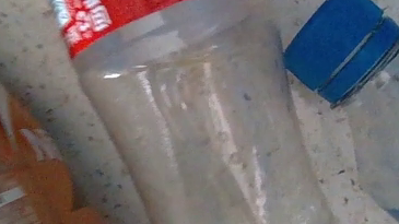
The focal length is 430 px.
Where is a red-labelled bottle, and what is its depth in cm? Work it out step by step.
Location: (200, 156)
Endpoints: (126, 162), (292, 103)
Size in pixels = sqrt((292 - 126)**2 + (162 - 103)**2) = 176 px
Real size ~ 5.0 cm
Depth = focal length * real size / size in pixels = 430 * 5.0 / 176 = 12.2 cm
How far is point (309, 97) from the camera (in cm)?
15.9
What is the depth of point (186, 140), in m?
0.12
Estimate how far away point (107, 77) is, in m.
0.11
